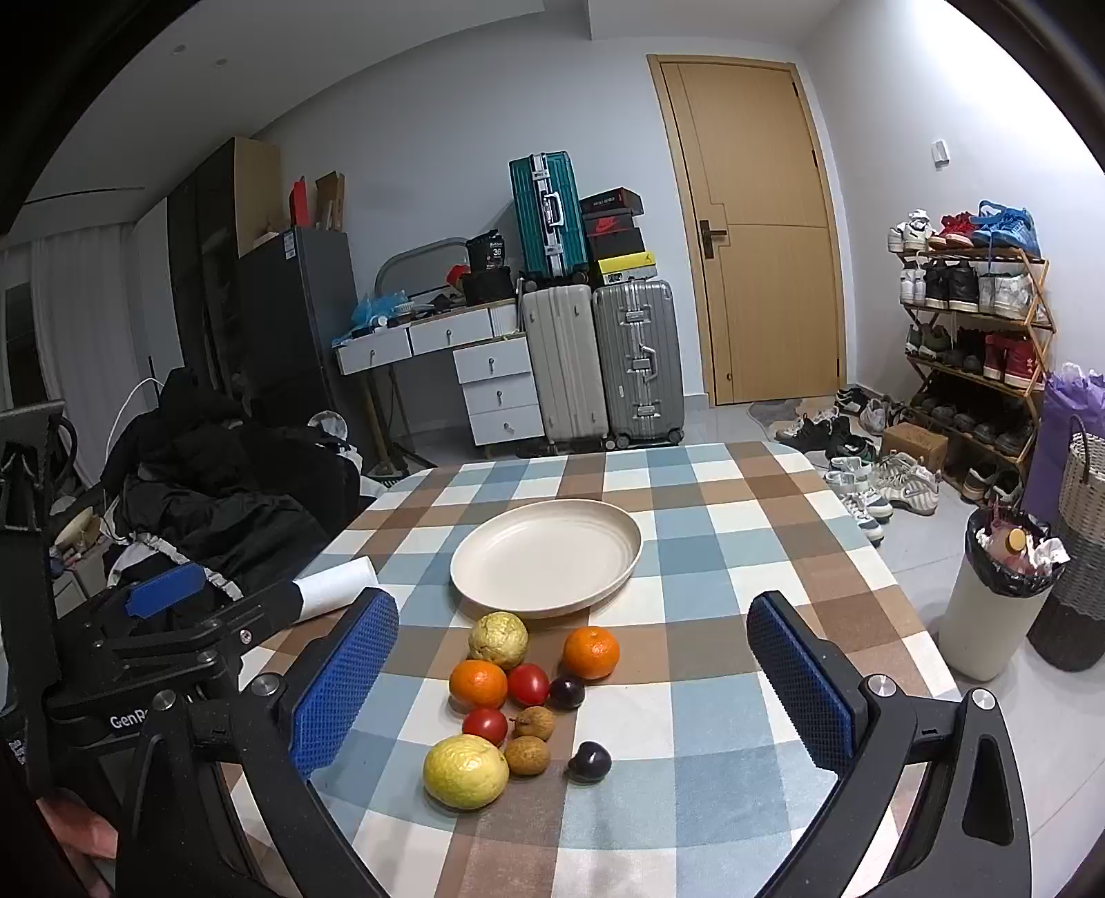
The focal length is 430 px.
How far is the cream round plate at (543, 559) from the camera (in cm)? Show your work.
True size ≈ 19.6 cm
Opposite edges: (452, 577), (641, 540)
Size in pixels = √((641 − 452)² + (577 − 540)²) = 193 px
Distance = focal length × true size ÷ size in pixels = 430 × 19.6 ÷ 193 = 43.7 cm
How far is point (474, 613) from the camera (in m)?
0.383
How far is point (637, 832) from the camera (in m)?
0.175
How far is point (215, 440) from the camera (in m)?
0.618
